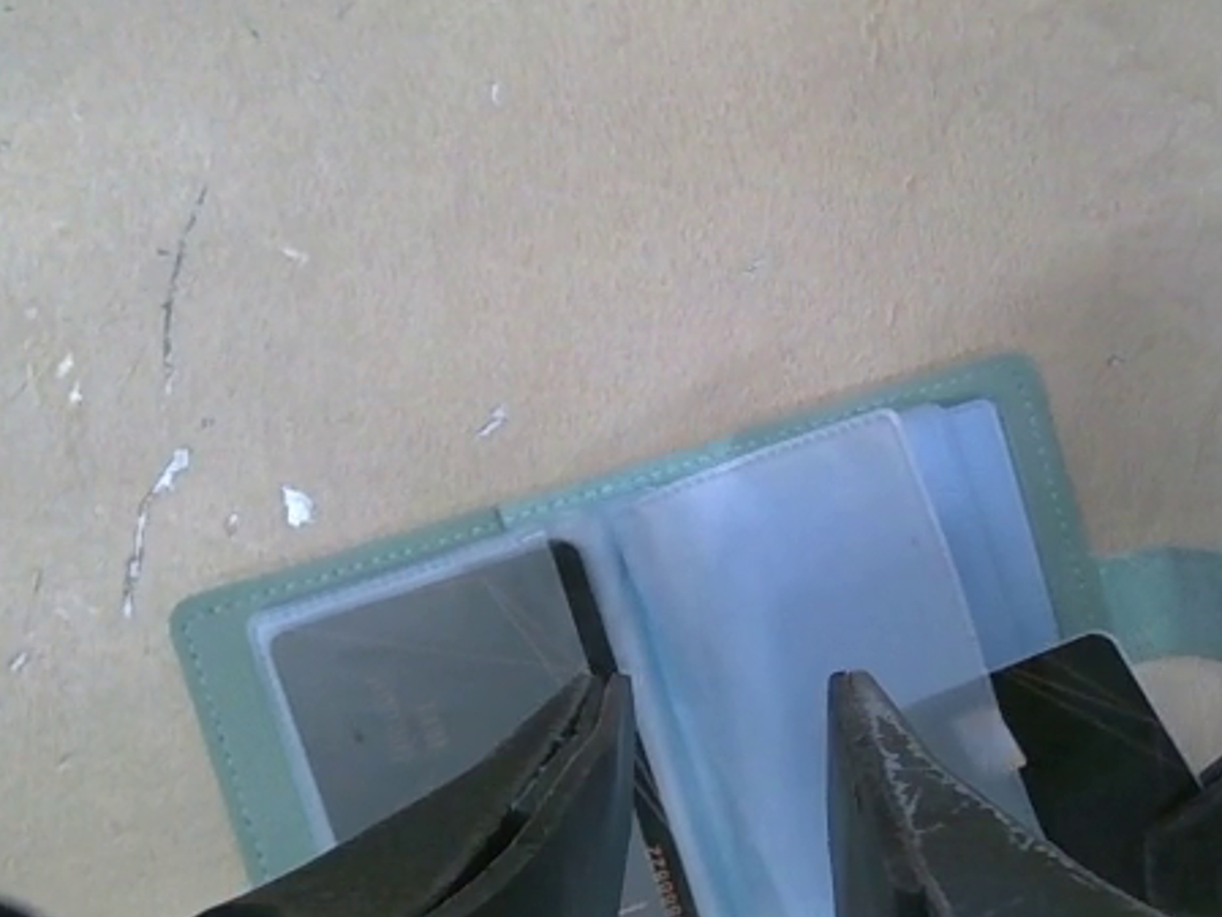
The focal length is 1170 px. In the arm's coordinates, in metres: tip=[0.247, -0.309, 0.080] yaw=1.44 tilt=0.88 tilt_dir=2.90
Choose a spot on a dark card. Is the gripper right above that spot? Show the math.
Dark card: pixel (673, 915)
Spot straight below the gripper: (696, 657)
Offset right in the picture ≈ -0.003 m
Offset up in the picture ≈ -0.046 m
Picture right, in the arm's axes = (cos(yaw), sin(yaw)) = (cos(1.44), sin(1.44)) = (0.130, 0.991)
Picture up, in the arm's axes = (-sin(yaw), cos(yaw)) = (-0.991, 0.130)
Move = offset right * picture right + offset up * picture up = -0.003 * (0.130, 0.991) + (-0.046) * (-0.991, 0.130) = (0.045, -0.009) m
Goal = tip + move = (0.247, -0.309) + (0.045, -0.009) = (0.292, -0.318) m
Length of the move = sqrt(0.045^2 + (-0.009)^2) = 0.046 m
Lined up (within 0.02 m)? 0.046 >= 0.02, so no
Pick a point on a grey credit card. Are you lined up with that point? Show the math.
Grey credit card: pixel (404, 684)
Spot straight below the gripper: (696, 657)
Offset right in the picture ≈ -0.051 m
Offset up in the picture ≈ -0.005 m
Picture right, in the arm's axes = (cos(yaw), sin(yaw)) = (cos(1.44), sin(1.44)) = (0.130, 0.991)
Picture up, in the arm's axes = (-sin(yaw), cos(yaw)) = (-0.991, 0.130)
Move = offset right * picture right + offset up * picture up = -0.051 * (0.130, 0.991) + (-0.005) * (-0.991, 0.130) = (-0.002, -0.051) m
Goal = tip + move = (0.247, -0.309) + (-0.002, -0.051) = (0.245, -0.360) m
Length of the move = sqrt((-0.002)^2 + (-0.051)^2) = 0.051 m
Lined up (within 0.02 m)? 0.051 >= 0.02, so no
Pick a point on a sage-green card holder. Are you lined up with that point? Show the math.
Sage-green card holder: pixel (232, 657)
Spot straight below the gripper: (696, 657)
Offset right in the picture ≈ -0.081 m
Offset up in the picture ≈ -0.001 m
Picture right, in the arm's axes = (cos(yaw), sin(yaw)) = (cos(1.44), sin(1.44)) = (0.130, 0.991)
Picture up, in the arm's axes = (-sin(yaw), cos(yaw)) = (-0.991, 0.130)
Move = offset right * picture right + offset up * picture up = -0.081 * (0.130, 0.991) + (-0.001) * (-0.991, 0.130) = (-0.010, -0.080) m
Goal = tip + move = (0.247, -0.309) + (-0.010, -0.080) = (0.237, -0.389) m
Length of the move = sqrt((-0.010)^2 + (-0.080)^2) = 0.081 m
Lined up (within 0.02 m)? 0.081 >= 0.02, so no
